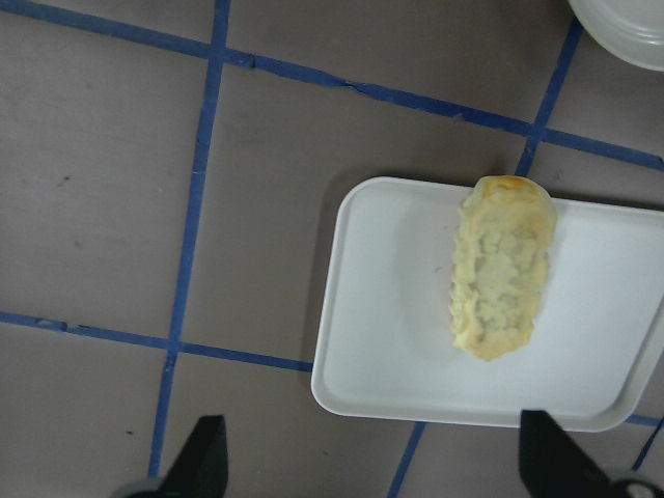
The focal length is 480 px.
**Question:** For this image, determine the depth of the bread seen at <508, 213>. A rough figure will do. Tell me briefly.
**Answer:** 0.32m.

**Question:** open gripper how much for the bread seen at <508, 213>? A rough figure will do. Tell me briefly.
**Answer:** I'd put it at 0.07m.

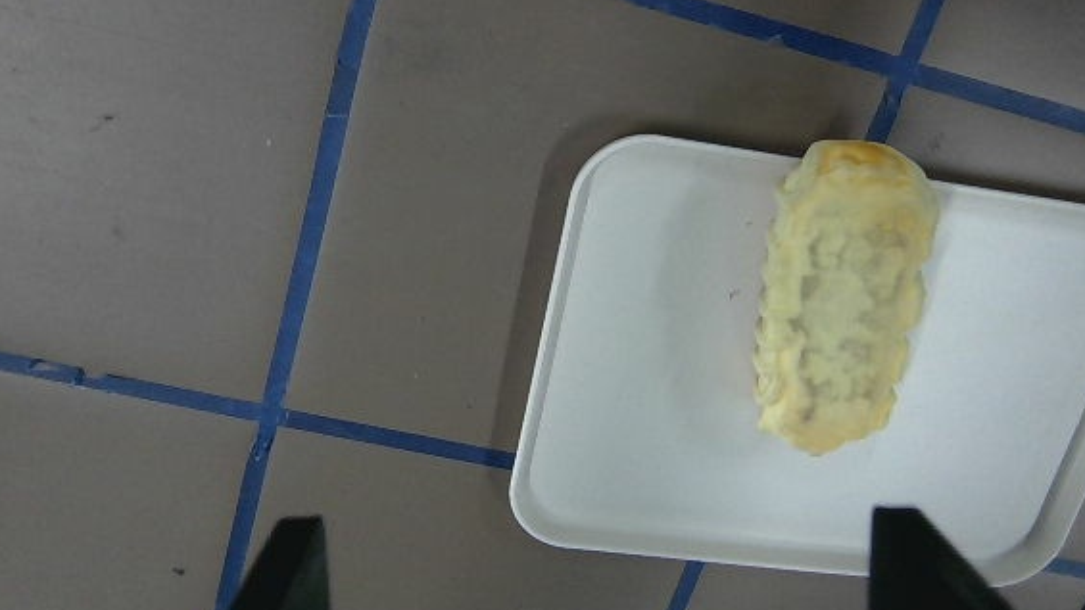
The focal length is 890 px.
**Question:** For this image, determine the depth of the bread seen at <853, 229>. A rough figure will do. Tell me briefly.
**Answer:** 0.36m.

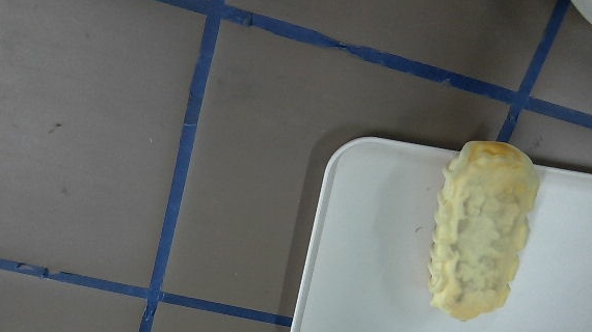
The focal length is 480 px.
**Question:** For this image, determine the depth of the bread seen at <490, 185>. A rough figure will do. Tell me briefly.
**Answer:** 0.34m.

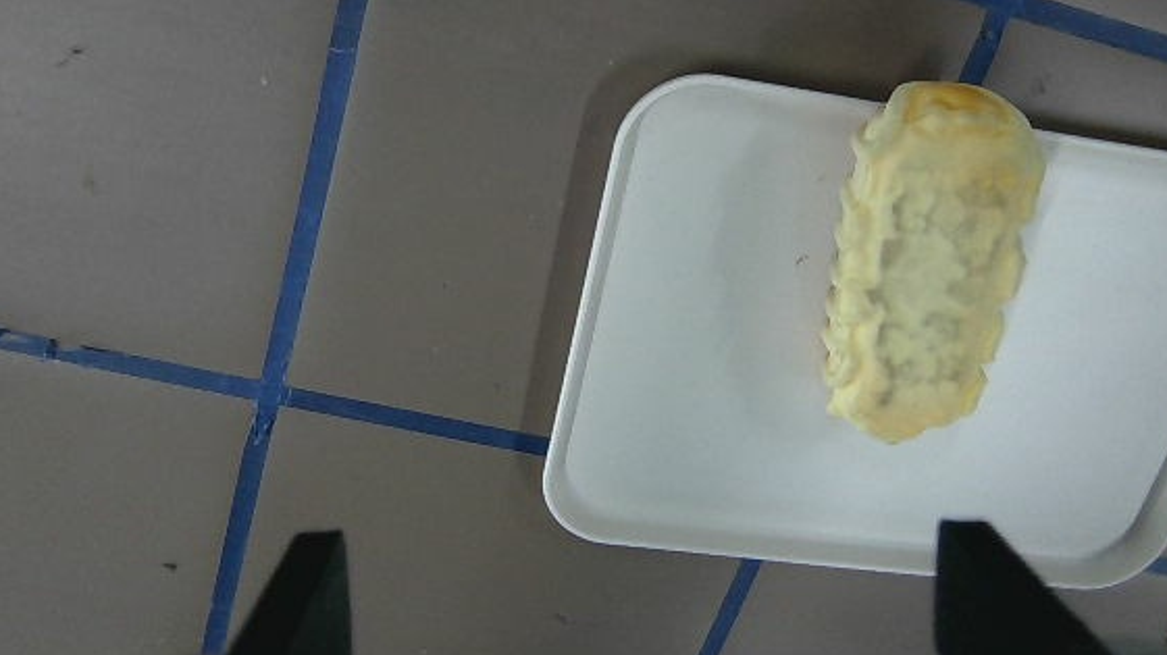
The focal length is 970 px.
**Question:** For this image, determine the depth of the bread seen at <941, 188>. A rough figure will do. Tell me briefly.
**Answer:** 0.34m.

